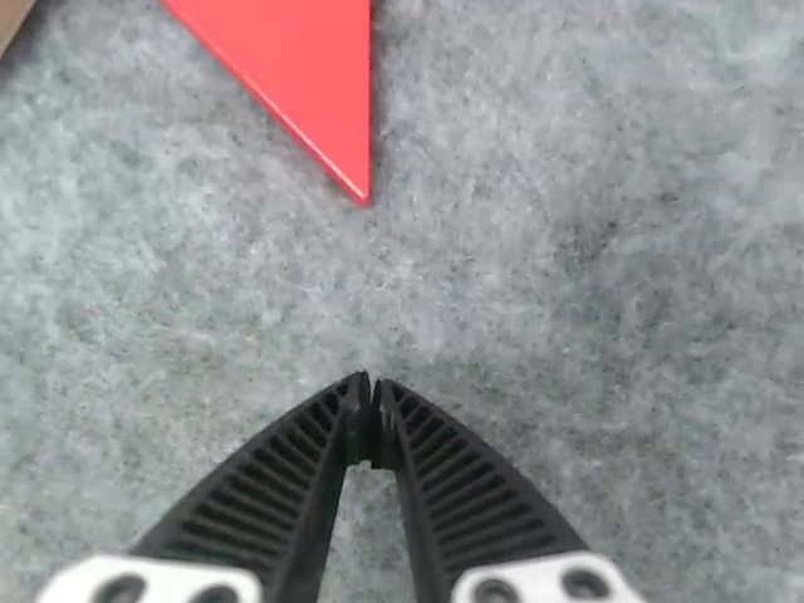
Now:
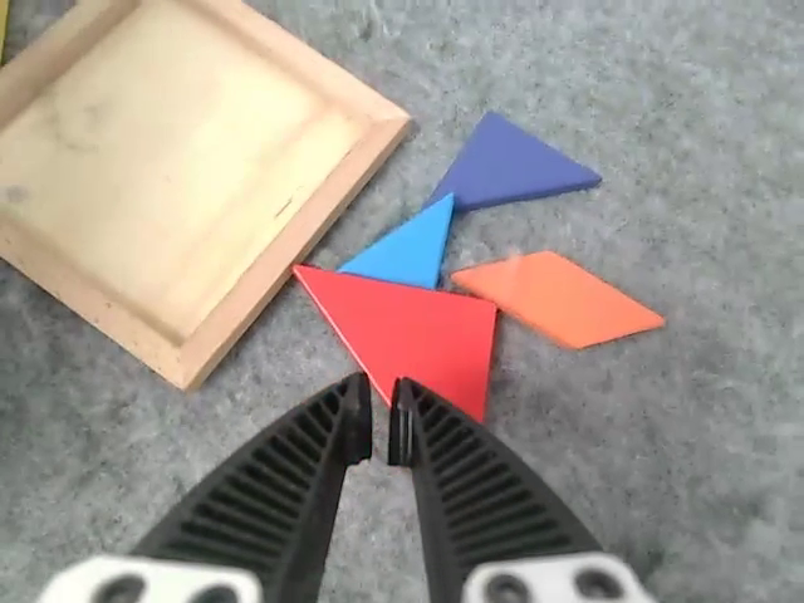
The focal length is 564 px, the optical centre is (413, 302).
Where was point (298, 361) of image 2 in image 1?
[116, 48]
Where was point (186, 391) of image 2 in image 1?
out of view
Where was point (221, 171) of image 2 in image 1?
out of view
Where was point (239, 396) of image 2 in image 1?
[42, 101]
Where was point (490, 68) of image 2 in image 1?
out of view
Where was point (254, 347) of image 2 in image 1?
[50, 33]
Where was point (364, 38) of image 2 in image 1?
out of view
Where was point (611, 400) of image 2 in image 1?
[544, 49]
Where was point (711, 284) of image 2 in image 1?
out of view
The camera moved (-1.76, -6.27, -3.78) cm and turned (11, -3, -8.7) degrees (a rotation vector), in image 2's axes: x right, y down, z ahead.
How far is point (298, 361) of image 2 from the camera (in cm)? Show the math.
In image 1: (116, 48)
Lens distortion: small
With the camera's turn undone = (116, 48) rotated by (-11, 3, 8.7) degrees = (201, 138)
Parallax in y = 138 − 361 = -223 px
Pixels from centre = 138 − 302 = -164 px
Depth = (focal length × move down − pixels from centre × move ahead) / parallax = (564 × (-6.27) − (-164) × (-3.78)) / (-223) = (-3536.28 − 619.92) / (-223) = -4156.2 / (-223) = 18.6 cm
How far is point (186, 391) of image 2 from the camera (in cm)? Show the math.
In image 1: out of view, so can't triangulate
Depth by eye ≈ 17.5 cm
